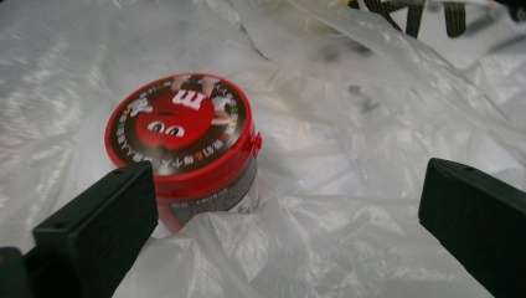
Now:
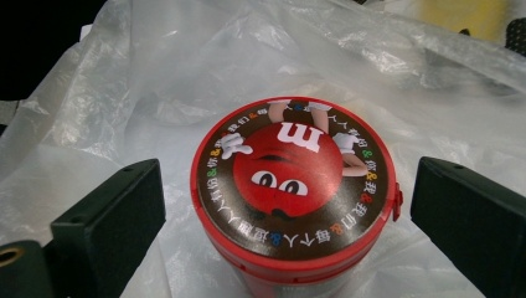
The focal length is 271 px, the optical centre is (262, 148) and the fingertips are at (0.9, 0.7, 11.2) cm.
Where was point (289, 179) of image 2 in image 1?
[173, 126]
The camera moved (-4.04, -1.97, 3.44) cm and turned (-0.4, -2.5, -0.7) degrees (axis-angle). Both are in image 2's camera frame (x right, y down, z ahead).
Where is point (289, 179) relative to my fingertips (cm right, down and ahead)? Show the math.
Same point in image 1: (173, 126)
Lens distortion: small
With the camera's turn undone = (173, 126) rotated by (0.4, 2.5, 0.7) degrees = (186, 123)
Parallax in x = 186 - 289 = -103 px
Pixels from centre = 186 - 262 = -76 px
Depth = (focal length * move right - pixels from centre * move ahead) / parallax = (271 * (-4.04) - (-76) * 3.44) / (-103) = (-1094.84 - (-261.44)) / (-103) = -833.4 / (-103) = 8.1 cm
Right of the camera = (x - centre x) * depth / focal length = (289 - 262) * 8.1 / 271 = 0.8 cm
Down from the camera = (y - centre y) * depth / focal length = (179 - 148) * 8.1 / 271 = 0.9 cm
From the fingertips = (right, down, depth) - fingertips = (0.8, 0.9, 8.1) - (0.9, 0.7, 11.2) = (-0.1, 0.2, -3.1) cm
Between the fingers? maybe
